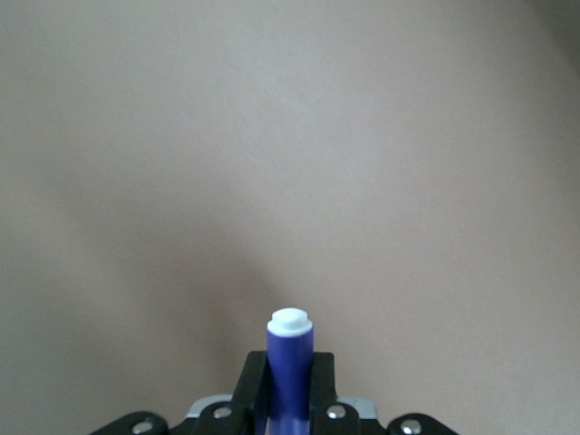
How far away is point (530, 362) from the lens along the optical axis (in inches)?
15.26

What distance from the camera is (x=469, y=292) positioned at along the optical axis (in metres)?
0.380

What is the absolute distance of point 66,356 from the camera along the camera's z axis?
372 mm

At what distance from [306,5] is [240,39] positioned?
0.059m

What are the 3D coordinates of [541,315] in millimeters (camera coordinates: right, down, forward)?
(225, 88, 384)

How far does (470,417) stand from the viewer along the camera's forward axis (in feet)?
1.280

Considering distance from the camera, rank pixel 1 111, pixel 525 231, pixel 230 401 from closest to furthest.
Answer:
pixel 230 401, pixel 1 111, pixel 525 231

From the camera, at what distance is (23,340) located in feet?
1.213

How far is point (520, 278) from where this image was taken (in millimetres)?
380

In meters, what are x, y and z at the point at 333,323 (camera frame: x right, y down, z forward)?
(0.038, 0.090, 0.378)

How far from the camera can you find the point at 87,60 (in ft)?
1.152

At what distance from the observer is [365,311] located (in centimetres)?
37.8

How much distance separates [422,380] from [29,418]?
0.329m

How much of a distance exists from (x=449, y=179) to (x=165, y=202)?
236 mm

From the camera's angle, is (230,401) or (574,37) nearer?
(230,401)

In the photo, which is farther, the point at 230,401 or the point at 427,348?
the point at 427,348

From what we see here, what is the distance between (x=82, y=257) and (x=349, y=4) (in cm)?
29.7

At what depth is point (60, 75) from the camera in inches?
13.84

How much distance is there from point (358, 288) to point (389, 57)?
7.63 inches

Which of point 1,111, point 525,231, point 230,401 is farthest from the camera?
point 525,231

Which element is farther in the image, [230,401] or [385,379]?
[385,379]

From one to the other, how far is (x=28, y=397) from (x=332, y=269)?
0.269 metres

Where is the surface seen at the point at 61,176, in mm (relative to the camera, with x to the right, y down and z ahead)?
(-179, -33, 359)
